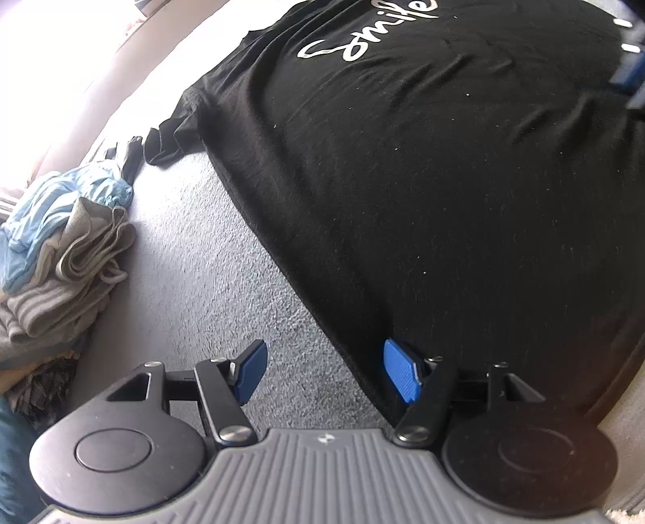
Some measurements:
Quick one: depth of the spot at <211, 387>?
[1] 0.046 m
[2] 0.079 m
[2]
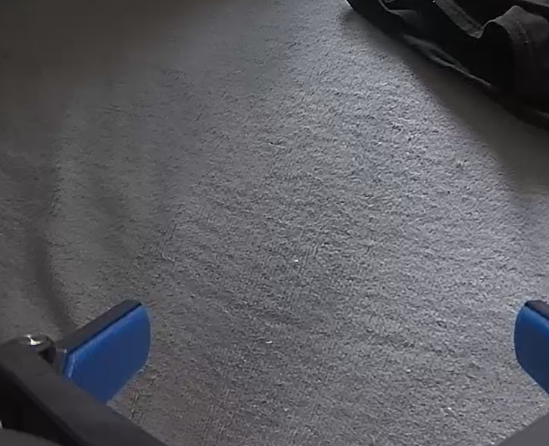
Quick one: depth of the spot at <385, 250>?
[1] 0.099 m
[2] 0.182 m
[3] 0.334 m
[3]
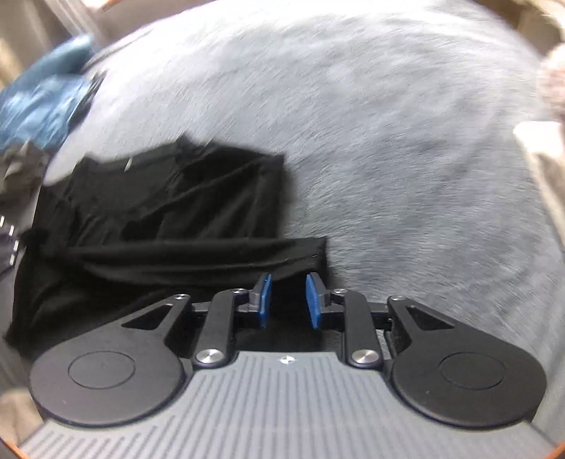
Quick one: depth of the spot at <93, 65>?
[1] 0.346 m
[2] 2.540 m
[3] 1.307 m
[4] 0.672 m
[4]
